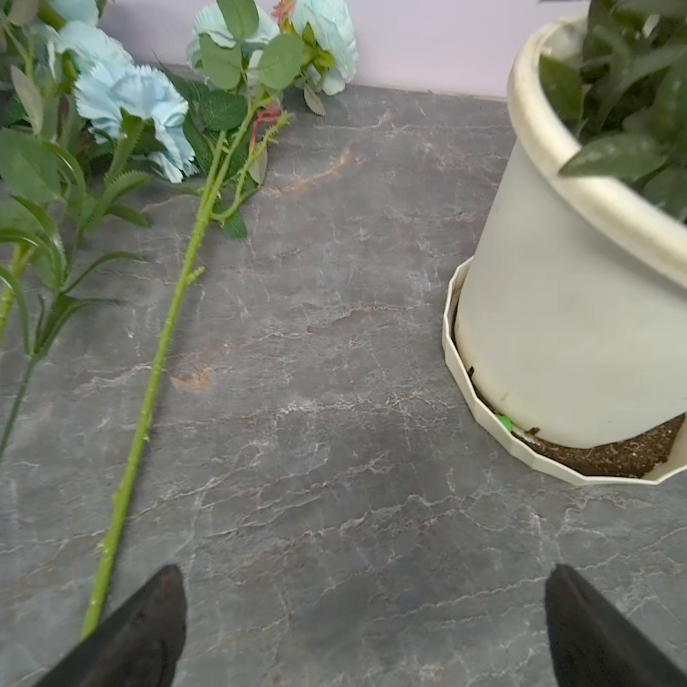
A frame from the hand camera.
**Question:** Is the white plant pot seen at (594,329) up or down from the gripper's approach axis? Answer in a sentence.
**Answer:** In the gripper's frame, the vertical direction toward the white plant pot seen at (594,329) is up.

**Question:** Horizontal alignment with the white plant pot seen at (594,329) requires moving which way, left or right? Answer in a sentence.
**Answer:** The white plant pot seen at (594,329) lies to the gripper's right.

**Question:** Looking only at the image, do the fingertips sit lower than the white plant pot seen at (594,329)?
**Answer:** Yes.

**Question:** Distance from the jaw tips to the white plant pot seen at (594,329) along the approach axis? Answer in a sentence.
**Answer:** For the fingertips to be even with the white plant pot seen at (594,329), the arm must advance 3.3 inches.

